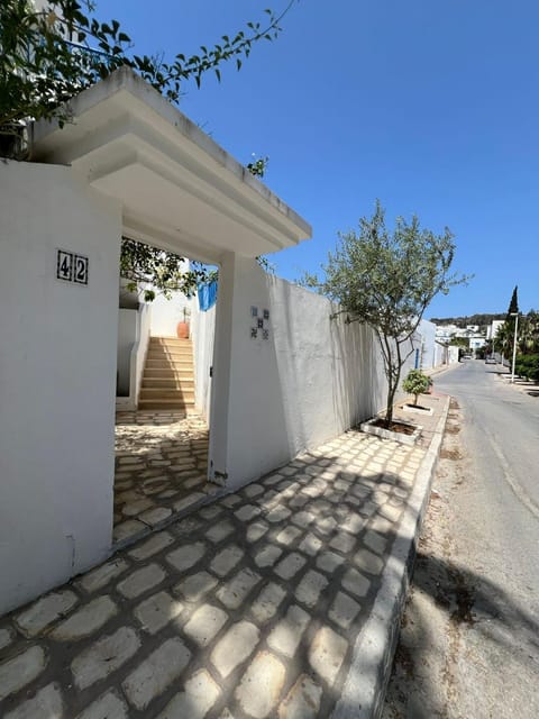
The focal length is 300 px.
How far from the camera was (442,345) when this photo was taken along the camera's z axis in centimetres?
4219

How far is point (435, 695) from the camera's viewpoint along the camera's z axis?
1.62 m

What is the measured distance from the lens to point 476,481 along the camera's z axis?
459cm

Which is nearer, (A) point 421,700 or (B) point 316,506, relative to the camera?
(A) point 421,700

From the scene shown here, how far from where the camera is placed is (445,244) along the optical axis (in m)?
5.53

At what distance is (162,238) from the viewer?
2.86m

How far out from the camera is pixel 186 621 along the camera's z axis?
5.70ft

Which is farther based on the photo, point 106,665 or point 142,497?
point 142,497

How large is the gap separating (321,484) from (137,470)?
226 cm

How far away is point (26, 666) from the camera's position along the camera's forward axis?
145cm

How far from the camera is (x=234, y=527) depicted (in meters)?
2.67

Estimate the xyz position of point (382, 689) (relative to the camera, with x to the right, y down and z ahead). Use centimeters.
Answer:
(58, 169, 155)

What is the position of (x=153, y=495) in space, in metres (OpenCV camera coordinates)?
(-1.18, 1.38, 3.06)

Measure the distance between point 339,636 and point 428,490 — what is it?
278cm

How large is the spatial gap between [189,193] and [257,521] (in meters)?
2.77

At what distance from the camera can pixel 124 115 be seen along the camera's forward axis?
65.0 inches

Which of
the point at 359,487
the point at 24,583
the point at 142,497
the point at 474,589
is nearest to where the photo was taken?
the point at 24,583

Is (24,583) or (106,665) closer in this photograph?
(106,665)

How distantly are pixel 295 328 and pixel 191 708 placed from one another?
372 centimetres

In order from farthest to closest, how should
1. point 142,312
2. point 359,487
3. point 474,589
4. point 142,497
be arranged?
point 142,312
point 359,487
point 142,497
point 474,589

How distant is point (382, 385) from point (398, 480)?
5290 millimetres

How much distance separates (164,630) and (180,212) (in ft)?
9.09

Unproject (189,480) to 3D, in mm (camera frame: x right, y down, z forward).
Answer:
(-919, 1382, 3463)
